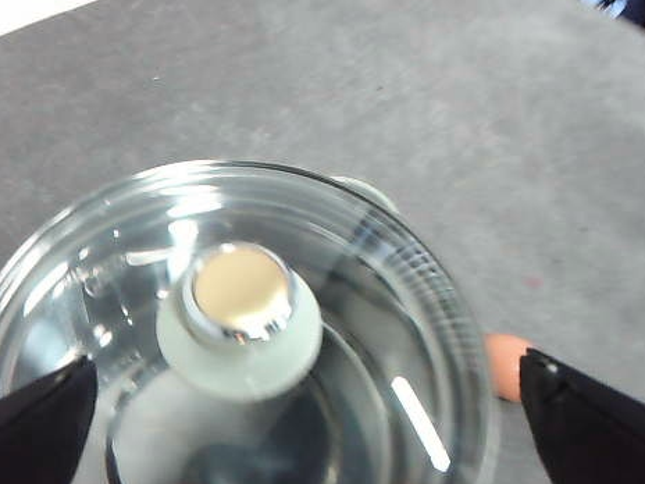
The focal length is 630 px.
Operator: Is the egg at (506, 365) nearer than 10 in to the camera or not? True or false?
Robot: false
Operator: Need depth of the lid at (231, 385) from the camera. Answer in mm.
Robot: 260 mm
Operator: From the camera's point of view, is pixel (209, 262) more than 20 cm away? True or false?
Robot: true
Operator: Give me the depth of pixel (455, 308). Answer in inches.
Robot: 13.0 in
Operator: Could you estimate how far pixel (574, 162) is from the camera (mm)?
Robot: 639 mm
